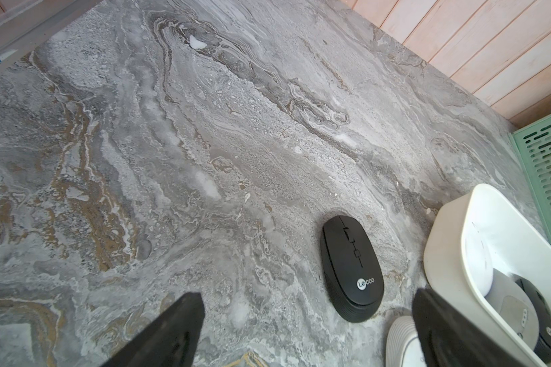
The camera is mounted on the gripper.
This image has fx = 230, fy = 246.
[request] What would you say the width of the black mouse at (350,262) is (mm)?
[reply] Approximately 56 mm.
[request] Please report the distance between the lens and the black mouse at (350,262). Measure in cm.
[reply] Approximately 21.7 cm.
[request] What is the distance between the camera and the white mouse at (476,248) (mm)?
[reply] Approximately 287 mm.
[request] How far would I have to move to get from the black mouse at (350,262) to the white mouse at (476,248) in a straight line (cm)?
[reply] Approximately 18.7 cm.
